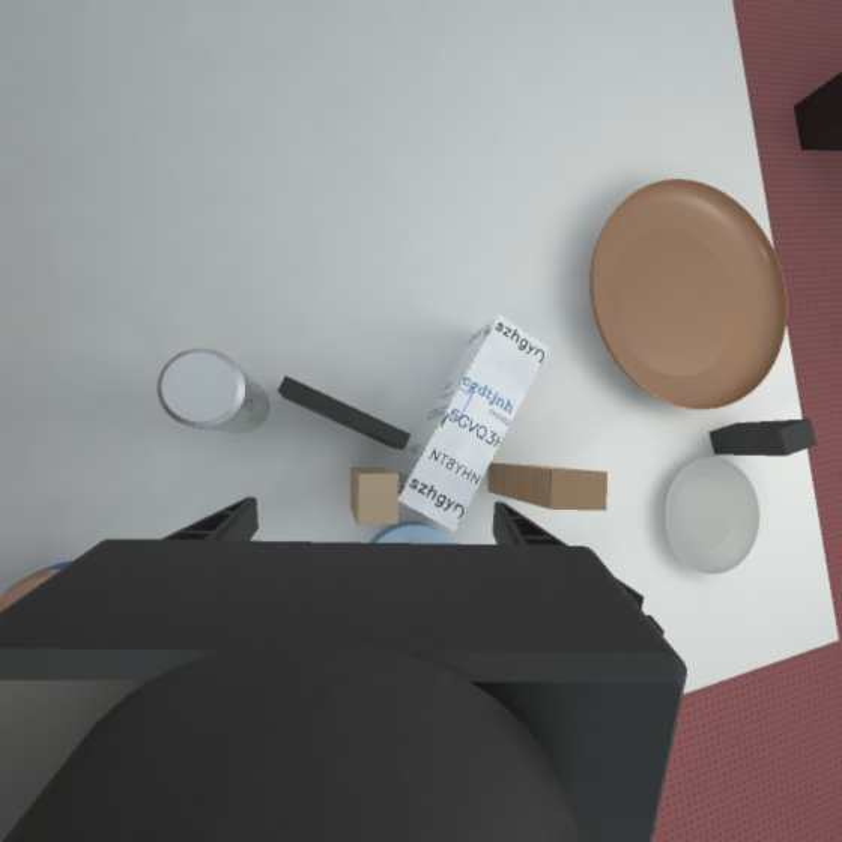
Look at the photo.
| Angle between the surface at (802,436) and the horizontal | 0 deg |
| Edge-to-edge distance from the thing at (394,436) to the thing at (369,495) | 2.2 centimetres |
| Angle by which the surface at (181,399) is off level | 0 deg |
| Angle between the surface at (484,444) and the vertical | 90 deg |
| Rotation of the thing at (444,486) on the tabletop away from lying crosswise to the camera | 60 deg |
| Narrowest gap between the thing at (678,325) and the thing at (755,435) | 3.0 centimetres |
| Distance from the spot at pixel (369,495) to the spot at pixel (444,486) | 7.7 centimetres |
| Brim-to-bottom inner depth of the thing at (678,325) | 3.0 centimetres |
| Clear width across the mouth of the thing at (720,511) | 13.6 centimetres |
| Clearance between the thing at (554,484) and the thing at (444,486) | 2.2 centimetres |
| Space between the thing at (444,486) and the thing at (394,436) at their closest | 1.4 centimetres |
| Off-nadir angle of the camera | 13 deg |
